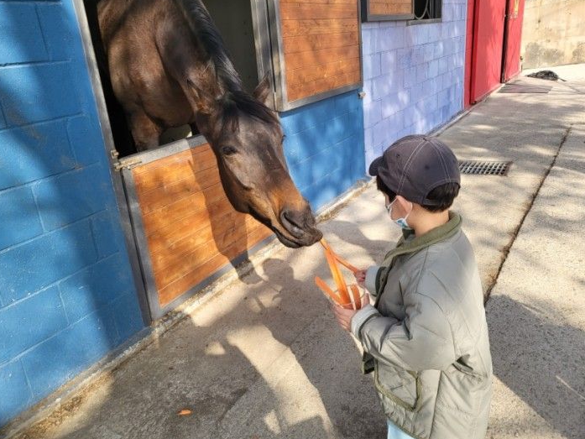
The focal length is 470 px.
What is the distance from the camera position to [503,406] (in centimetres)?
228

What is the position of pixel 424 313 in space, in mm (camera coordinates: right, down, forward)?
(371, 265, 1325)

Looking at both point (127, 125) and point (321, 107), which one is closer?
point (127, 125)

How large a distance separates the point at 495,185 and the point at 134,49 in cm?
410

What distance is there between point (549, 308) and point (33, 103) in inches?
127

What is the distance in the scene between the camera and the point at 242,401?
246 cm

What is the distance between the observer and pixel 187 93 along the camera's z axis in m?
2.62

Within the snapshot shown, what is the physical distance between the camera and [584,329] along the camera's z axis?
2.78 meters

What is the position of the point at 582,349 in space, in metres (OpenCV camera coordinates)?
(1.61, 0.72, 2.61)

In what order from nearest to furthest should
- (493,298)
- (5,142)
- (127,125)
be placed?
(5,142), (493,298), (127,125)

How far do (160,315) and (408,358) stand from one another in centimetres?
221

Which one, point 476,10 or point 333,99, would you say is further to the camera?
point 476,10

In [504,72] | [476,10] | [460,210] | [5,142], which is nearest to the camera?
[5,142]

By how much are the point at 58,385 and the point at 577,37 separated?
67.1ft

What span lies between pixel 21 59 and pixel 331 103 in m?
3.36

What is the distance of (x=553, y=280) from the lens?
11.0 ft

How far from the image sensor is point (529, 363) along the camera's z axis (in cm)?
255

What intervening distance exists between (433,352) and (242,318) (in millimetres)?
2047

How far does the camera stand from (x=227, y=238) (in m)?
3.81

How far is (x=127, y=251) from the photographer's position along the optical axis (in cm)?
290

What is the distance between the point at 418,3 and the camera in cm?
952

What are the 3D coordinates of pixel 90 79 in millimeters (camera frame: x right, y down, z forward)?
(-1105, -766, 2558)
